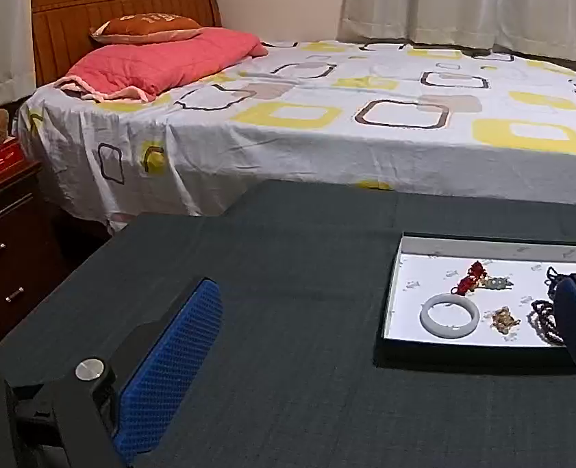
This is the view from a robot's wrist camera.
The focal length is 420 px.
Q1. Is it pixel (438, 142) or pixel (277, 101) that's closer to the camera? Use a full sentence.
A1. In this photo, of pixel (438, 142) and pixel (277, 101), the one closer to the camera is pixel (438, 142).

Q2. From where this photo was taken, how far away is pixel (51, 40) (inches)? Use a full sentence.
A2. Pixel (51, 40) lies at roughly 51.0 inches from the camera.

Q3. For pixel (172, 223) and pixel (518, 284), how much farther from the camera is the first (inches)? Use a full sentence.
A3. The difference in camera distance, pixel (172, 223) minus pixel (518, 284), is 8.6 inches.

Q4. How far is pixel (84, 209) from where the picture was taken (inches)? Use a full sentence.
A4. The estimated depth of pixel (84, 209) from the camera is 47.4 inches.

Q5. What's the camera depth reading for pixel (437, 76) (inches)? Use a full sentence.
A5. Measured from the camera, pixel (437, 76) is 53.1 inches away.

